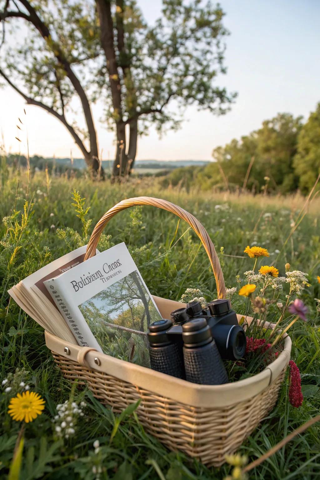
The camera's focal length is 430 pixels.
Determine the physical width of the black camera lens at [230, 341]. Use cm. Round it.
7
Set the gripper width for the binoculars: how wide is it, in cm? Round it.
15
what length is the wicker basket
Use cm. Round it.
37
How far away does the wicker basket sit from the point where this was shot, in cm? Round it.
62
